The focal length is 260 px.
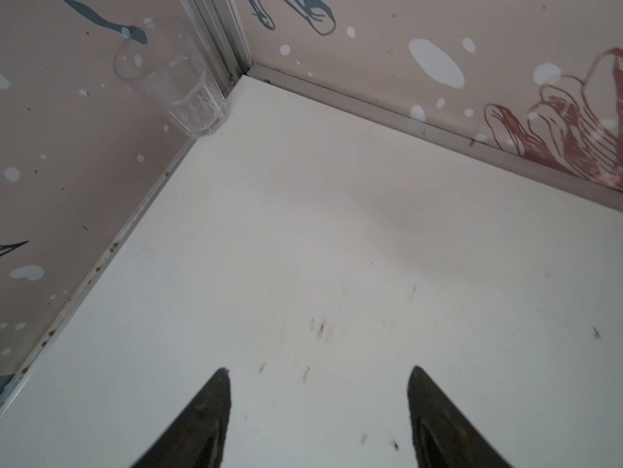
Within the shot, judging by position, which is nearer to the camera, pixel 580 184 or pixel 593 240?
pixel 593 240

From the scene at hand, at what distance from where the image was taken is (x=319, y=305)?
248 millimetres

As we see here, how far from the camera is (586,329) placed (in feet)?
0.695

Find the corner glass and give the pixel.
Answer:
(170,80)

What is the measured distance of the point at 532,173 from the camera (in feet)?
0.891

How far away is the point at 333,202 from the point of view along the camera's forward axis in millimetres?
278

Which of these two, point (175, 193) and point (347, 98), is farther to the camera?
point (347, 98)

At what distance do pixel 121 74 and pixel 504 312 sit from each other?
1.434ft

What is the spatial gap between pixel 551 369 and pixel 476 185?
158 mm

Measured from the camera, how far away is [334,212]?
0.899 feet

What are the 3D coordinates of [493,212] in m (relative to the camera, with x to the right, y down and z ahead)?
(0.176, -0.019, 0.250)

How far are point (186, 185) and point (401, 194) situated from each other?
0.800 feet

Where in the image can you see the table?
(348, 243)

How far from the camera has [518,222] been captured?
0.801 ft

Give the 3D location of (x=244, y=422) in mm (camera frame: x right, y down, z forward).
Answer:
(-57, 149, 228)

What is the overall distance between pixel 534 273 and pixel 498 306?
4.4cm

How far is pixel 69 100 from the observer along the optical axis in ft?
0.840

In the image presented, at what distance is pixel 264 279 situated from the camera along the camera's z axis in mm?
263

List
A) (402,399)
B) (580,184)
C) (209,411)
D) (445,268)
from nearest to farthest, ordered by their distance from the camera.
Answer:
1. (209,411)
2. (402,399)
3. (445,268)
4. (580,184)
